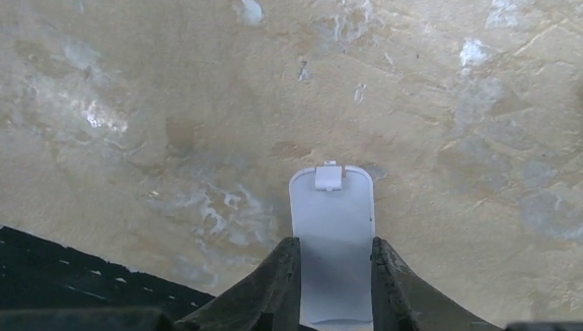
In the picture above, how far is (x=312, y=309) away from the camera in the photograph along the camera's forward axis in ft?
0.48

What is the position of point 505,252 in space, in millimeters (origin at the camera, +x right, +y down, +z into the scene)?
(85, 34, 165)

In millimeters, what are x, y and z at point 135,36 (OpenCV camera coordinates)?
(-52, -44, 156)

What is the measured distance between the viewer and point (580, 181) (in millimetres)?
155

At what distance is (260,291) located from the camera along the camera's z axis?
3.75 inches

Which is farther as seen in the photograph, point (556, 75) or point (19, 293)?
point (19, 293)

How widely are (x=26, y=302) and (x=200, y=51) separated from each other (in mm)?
128

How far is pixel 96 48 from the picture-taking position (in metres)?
0.16

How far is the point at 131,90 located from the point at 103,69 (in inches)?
0.44

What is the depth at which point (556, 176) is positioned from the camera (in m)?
0.15

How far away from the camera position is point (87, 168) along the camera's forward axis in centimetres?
17.1

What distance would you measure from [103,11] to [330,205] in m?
0.10

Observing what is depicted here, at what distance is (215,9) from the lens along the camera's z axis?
0.497 feet

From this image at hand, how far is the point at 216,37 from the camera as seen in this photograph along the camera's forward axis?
154 mm

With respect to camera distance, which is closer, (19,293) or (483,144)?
(483,144)

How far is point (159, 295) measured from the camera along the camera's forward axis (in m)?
0.18

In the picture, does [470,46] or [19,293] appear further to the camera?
[19,293]

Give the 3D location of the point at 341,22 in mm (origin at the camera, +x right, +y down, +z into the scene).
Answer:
(17, -48, 148)

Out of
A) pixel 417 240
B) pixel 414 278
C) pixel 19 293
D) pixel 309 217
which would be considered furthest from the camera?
pixel 19 293

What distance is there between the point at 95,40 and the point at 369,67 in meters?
0.09

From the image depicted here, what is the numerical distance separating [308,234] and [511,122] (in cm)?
8.3

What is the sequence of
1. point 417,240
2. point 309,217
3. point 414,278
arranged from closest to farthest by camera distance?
point 414,278 → point 309,217 → point 417,240

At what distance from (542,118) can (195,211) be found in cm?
13.4
